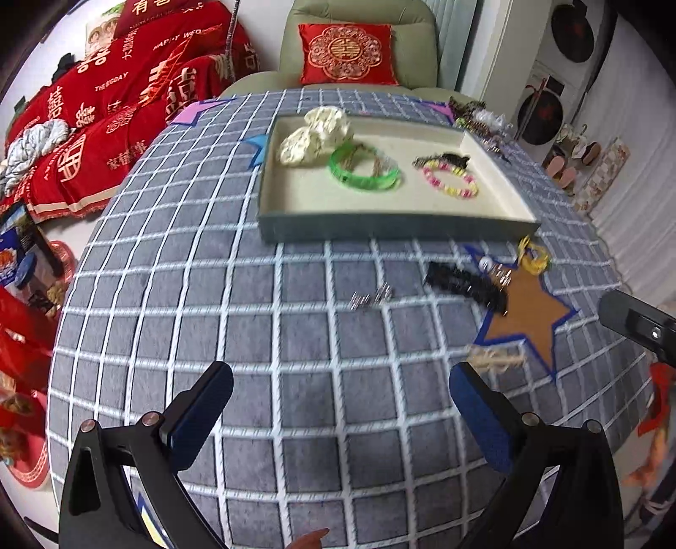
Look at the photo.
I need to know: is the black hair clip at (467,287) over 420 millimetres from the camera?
No.
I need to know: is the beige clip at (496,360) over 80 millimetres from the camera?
Yes.
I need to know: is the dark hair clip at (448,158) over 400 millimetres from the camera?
No.
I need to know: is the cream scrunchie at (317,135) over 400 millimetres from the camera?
No.
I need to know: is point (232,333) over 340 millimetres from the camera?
No.
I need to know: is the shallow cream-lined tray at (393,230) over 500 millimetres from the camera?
No.
